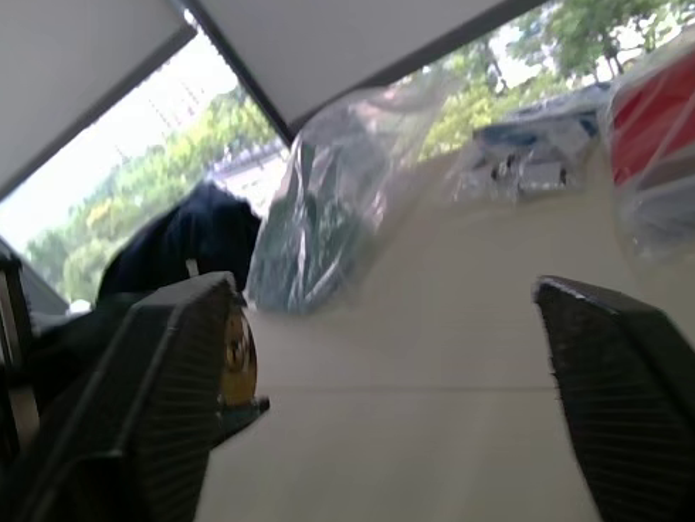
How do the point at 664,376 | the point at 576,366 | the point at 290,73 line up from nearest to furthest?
1. the point at 664,376
2. the point at 576,366
3. the point at 290,73

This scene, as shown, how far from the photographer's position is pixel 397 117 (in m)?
0.599

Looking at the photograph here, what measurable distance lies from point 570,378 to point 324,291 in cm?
47.0

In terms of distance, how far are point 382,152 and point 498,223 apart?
16.9cm

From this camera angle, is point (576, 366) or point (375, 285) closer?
point (576, 366)

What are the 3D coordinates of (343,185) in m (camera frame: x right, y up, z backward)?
(-0.004, 0.081, -0.594)

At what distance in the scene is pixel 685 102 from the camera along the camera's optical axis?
35.8cm

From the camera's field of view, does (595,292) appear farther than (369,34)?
No

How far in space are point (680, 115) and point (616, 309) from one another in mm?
342

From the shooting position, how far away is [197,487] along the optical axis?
0.078 metres

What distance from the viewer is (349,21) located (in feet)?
2.645

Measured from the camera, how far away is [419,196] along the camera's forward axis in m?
0.609

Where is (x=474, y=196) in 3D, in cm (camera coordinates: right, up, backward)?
(11.8, 6.0, -52.3)

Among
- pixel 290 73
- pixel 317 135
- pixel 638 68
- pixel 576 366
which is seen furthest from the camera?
pixel 290 73

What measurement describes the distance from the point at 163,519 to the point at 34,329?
0.425 feet

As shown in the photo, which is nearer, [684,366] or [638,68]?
[684,366]

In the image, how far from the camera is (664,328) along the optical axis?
0.075m

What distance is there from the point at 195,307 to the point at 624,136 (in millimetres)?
389

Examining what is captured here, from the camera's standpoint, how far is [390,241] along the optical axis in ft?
1.889

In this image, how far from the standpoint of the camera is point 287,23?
2.797 feet

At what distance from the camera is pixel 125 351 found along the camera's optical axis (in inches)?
2.71

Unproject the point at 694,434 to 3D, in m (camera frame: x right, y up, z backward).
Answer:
(0.038, -0.019, -0.061)

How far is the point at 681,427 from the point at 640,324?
17 mm
